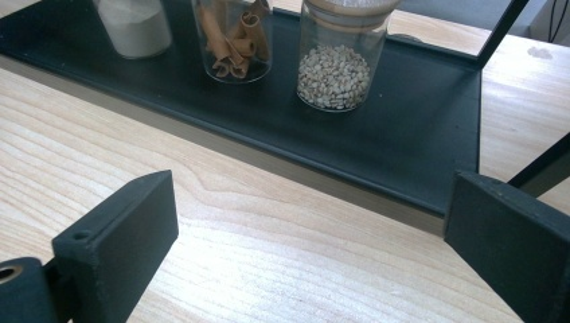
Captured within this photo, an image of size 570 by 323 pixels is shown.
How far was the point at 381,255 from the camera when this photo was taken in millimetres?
184

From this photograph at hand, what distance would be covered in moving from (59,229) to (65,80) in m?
0.167

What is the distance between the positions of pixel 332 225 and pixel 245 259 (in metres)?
0.061

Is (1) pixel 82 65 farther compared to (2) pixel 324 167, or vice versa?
(1) pixel 82 65

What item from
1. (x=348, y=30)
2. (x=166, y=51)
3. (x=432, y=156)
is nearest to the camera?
(x=348, y=30)

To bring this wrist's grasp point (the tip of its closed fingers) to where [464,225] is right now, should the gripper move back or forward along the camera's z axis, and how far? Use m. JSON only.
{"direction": "back", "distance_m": 0.028}

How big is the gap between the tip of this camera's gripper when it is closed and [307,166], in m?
0.094

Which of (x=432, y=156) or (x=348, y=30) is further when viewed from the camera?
(x=432, y=156)

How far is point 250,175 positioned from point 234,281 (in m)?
0.076

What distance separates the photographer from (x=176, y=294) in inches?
6.55

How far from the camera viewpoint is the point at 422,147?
0.733 ft

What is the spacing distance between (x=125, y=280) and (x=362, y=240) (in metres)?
0.153

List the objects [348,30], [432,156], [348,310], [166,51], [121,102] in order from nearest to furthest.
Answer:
[348,310]
[348,30]
[432,156]
[121,102]
[166,51]

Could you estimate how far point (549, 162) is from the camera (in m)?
0.128

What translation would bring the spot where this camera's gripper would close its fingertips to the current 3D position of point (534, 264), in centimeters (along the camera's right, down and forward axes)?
(4.7, 1.7, -4.7)

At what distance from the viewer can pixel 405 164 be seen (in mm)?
212

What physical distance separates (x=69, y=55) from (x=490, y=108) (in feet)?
1.334

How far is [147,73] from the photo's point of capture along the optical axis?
0.268 m

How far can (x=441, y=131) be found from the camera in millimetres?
235

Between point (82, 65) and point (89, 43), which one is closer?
point (82, 65)

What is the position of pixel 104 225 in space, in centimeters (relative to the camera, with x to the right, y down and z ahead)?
(-3.8, 1.4, 6.2)

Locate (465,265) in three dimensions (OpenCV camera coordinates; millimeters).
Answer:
(113, 65, 181)

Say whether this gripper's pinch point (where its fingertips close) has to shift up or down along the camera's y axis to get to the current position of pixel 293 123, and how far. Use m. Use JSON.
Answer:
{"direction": "up", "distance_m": 0.037}

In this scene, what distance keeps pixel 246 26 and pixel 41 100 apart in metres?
0.199

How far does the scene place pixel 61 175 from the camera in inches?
8.38

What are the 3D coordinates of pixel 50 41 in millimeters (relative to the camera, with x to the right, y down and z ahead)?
(-240, -123, 297)

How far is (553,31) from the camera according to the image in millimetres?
1168
